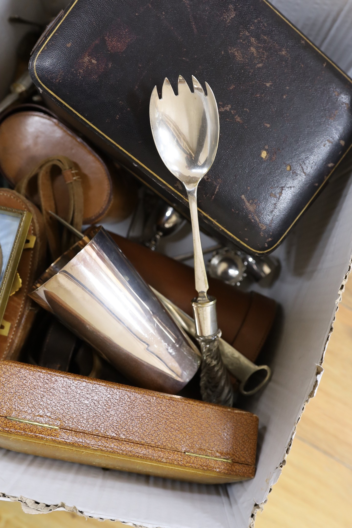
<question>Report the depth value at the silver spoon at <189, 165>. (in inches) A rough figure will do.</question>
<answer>16 in</answer>
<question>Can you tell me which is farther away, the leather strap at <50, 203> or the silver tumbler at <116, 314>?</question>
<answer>The leather strap</answer>
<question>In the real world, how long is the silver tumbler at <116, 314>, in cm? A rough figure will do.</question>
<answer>14 cm</answer>
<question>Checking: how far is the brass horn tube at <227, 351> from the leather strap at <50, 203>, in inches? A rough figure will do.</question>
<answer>8 in</answer>
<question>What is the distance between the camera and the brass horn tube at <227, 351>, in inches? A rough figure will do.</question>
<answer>17 in</answer>
